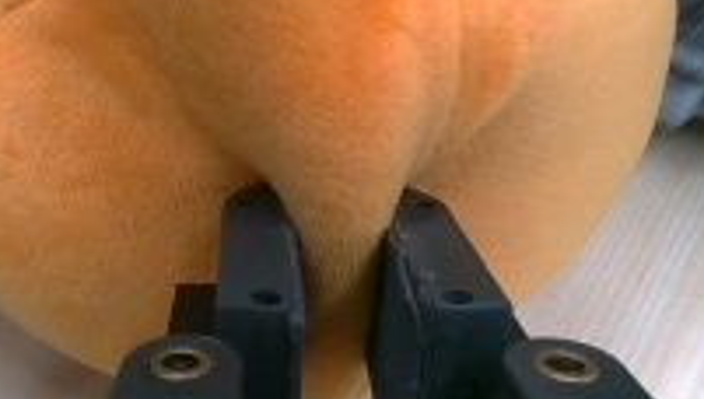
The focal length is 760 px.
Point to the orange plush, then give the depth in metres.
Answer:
(292, 15), 0.091 metres

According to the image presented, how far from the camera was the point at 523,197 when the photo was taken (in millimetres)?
128

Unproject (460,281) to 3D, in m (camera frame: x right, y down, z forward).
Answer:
(0.011, 0.009, 0.082)

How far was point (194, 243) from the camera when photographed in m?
0.106

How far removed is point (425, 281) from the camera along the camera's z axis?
0.270 ft

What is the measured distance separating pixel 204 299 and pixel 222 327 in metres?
0.016

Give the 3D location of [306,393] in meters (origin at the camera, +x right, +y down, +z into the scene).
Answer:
(-0.007, 0.028, 0.108)

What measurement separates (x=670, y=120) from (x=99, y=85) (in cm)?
17.6

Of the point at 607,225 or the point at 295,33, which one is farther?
the point at 607,225

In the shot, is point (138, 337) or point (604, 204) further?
point (604, 204)

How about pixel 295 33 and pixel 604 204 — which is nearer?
pixel 295 33

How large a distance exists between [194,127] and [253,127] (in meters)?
0.010

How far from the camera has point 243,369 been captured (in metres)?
0.070

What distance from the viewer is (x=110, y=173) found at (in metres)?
0.103

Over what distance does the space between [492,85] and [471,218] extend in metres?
0.026

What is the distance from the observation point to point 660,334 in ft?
0.655

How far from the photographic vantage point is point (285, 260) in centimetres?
8.6

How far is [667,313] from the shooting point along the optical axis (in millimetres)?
205
